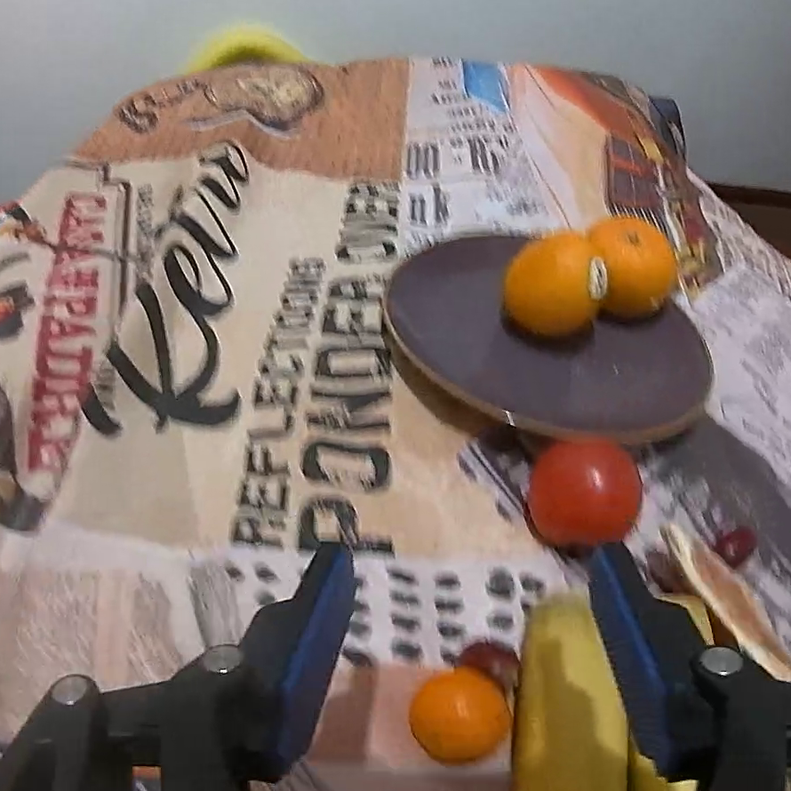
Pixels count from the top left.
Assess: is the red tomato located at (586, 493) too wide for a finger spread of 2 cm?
yes
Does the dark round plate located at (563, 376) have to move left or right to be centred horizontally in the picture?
left
